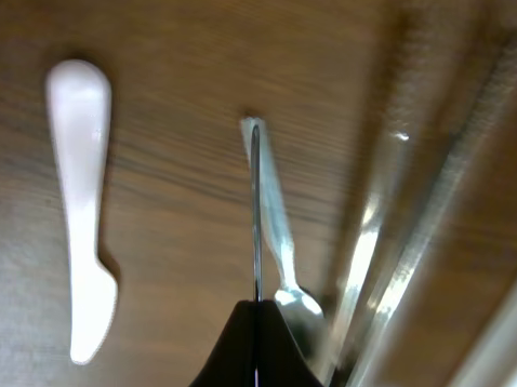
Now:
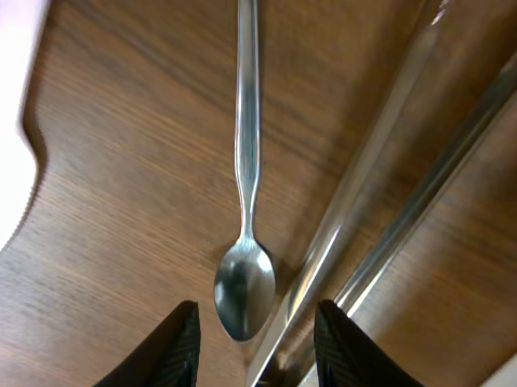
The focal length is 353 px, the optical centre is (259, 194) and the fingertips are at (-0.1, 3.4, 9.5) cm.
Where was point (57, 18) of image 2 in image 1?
[110, 178]
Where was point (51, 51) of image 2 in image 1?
[109, 201]
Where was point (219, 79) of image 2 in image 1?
[243, 186]
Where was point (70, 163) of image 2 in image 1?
[140, 272]
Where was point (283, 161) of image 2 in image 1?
[304, 228]
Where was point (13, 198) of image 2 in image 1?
[99, 309]
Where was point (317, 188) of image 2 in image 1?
[333, 239]
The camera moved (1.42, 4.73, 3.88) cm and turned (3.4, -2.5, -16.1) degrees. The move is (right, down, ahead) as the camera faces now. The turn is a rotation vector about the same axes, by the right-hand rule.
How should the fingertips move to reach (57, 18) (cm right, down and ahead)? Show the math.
Match in image 1: (110, 178)
Lens distortion: small
Without the rotation = (110, 178) rotated by (-3.4, 2.5, 16.1) degrees = (135, 161)
Parallax in y = 161 - 18 = 143 px
Pixels from centre = 161 - 194 = -33 px
Depth = (focal length · move down - pixels from centre · move ahead) / parallax = (353 · 4.73 - (-33) · 3.88) / 143 = (1669.69 - (-128.04)) / 143 = 1797.73 / 143 = 12.6 cm
Right of the camera = (x - centre x) · depth / focal length = (57 - 259) · 12.6 / 353 = -7.2 cm
Down from the camera = (y - centre y) · depth / focal length = (18 - 194) · 12.6 / 353 = -6.3 cm
From the fingertips = (right, down, depth) - fingertips = (-7.2, -6.3, 12.6) - (-0.1, 3.4, 9.5) = (-7.1, -9.7, 3.1) cm
Between the fingers? no
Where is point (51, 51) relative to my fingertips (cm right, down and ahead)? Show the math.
Match in image 1: (109, 201)
Lens distortion: small
Without the rotation = (109, 201) rotated by (-3.4, 2.5, 16.1) degrees = (128, 182)
Parallax in y = 182 - 51 = 131 px
Pixels from centre = 182 - 194 = -12 px
Depth = (focal length · move down - pixels from centre · move ahead) / parallax = (353 · 4.73 - (-12) · 3.88) / 131 = (1669.69 - (-46.56)) / 131 = 1716.25 / 131 = 13.1 cm
Right of the camera = (x - centre x) · depth / focal length = (51 - 259) · 13.1 / 353 = -7.7 cm
Down from the camera = (y - centre y) · depth / focal length = (51 - 194) · 13.1 / 353 = -5.3 cm
From the fingertips = (right, down, depth) - fingertips = (-7.7, -5.3, 13.1) - (-0.1, 3.4, 9.5) = (-7.6, -8.7, 3.6) cm
Between the fingers? no
